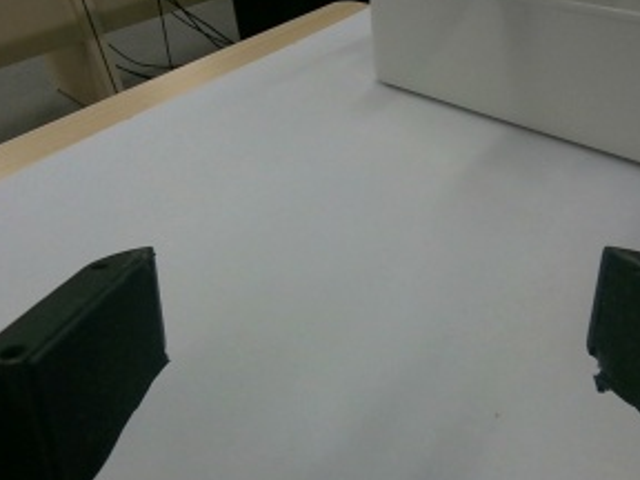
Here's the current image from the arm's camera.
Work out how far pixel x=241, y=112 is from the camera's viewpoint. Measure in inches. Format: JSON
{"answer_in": 16.2}
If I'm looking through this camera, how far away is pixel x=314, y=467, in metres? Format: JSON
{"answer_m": 0.188}
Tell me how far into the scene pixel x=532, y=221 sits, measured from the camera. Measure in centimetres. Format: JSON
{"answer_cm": 28.9}
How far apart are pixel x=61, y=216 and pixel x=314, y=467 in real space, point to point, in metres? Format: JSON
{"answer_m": 0.230}
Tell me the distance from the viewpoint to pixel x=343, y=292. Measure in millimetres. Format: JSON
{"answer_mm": 254}
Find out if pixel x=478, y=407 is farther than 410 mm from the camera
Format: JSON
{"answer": false}
